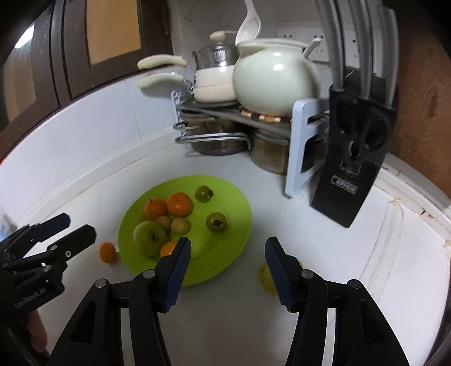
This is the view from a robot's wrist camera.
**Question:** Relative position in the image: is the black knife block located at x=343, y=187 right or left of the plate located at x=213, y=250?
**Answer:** right

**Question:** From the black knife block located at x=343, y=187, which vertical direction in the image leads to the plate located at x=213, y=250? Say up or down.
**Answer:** down

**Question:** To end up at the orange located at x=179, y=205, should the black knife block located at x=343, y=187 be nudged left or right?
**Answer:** left

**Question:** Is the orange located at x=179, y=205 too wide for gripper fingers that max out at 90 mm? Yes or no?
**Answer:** no

